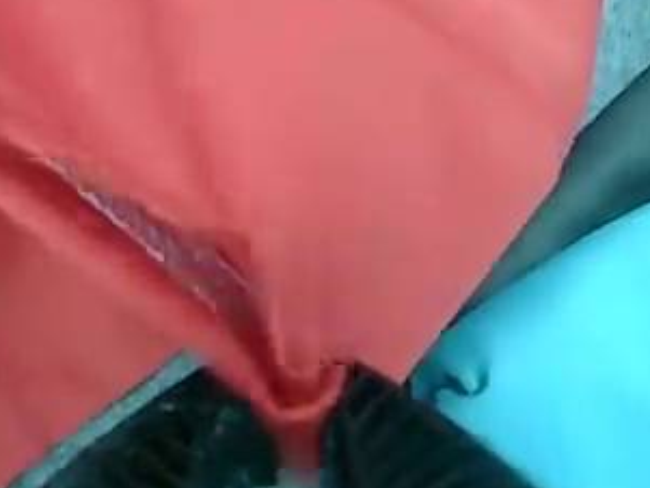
Operator: What's the camera's distance to the teal shirt seen at (646, 394)?
Robot: About 23.3 centimeters
Operator: Quick sanity check: point (569, 419) more than 50 centimeters out from the camera?
Robot: Nope
Operator: What distance separates point (592, 281) from the camera?
Robot: About 22.6 centimeters
Operator: Report the depth value at point (173, 193).
Robot: About 15.8 centimeters
Operator: Distance of point (37, 117) from the lens?
Robot: About 15.5 centimeters
Operator: How far does the camera sit from point (37, 91)?
Robot: About 15.6 centimeters
Operator: What distance separates point (11, 217) from the camera?
Robot: About 15.4 centimeters
